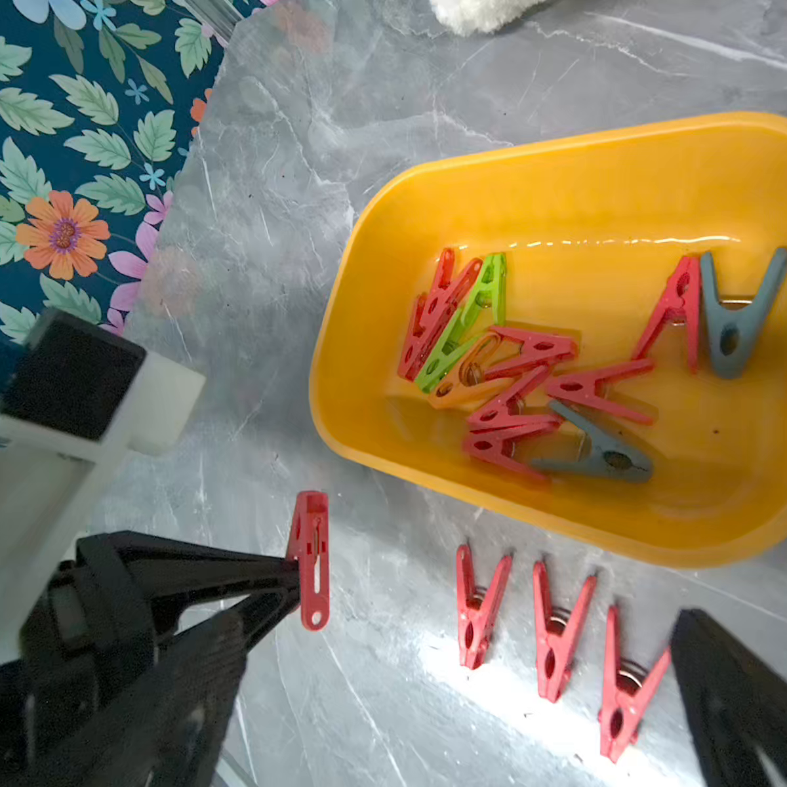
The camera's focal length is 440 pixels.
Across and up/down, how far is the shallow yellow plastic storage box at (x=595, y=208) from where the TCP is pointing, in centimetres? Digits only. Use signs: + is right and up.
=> [+8, +6]
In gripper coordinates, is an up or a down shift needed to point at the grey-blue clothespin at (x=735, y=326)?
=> up
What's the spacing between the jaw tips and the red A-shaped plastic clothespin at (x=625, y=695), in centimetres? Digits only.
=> 14
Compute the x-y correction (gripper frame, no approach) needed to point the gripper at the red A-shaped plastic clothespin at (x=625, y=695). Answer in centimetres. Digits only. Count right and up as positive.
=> [+8, -11]
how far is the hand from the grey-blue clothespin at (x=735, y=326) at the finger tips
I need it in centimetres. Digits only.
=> 18
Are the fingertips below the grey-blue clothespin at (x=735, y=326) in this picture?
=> yes
